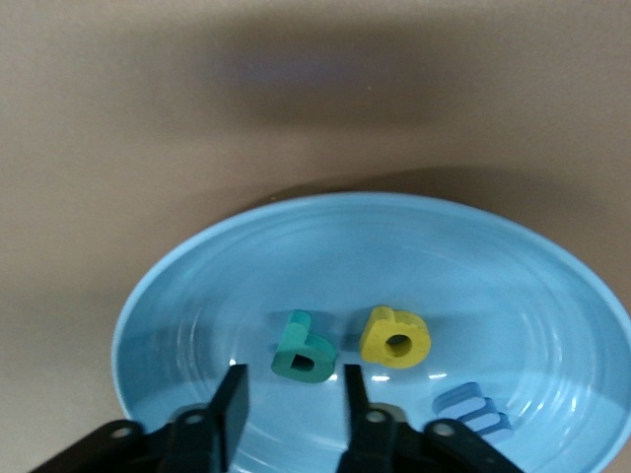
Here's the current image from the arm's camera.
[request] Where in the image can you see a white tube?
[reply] Not in view
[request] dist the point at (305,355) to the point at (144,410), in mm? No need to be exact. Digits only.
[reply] 76
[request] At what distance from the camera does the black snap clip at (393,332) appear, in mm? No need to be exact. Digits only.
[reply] Not in this picture
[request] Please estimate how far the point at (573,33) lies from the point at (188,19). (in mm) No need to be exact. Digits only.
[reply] 104
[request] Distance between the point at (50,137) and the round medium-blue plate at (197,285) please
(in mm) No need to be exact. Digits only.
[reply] 69
